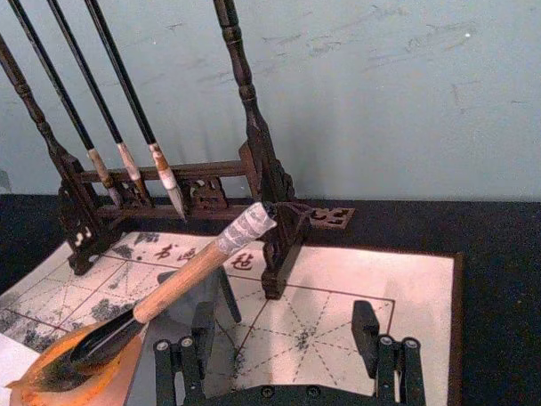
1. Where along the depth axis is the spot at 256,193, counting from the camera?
roughly 290 mm
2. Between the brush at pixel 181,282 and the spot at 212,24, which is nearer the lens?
the brush at pixel 181,282
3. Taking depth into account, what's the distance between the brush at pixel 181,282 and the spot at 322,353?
roughly 121 mm
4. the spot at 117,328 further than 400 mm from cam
nope
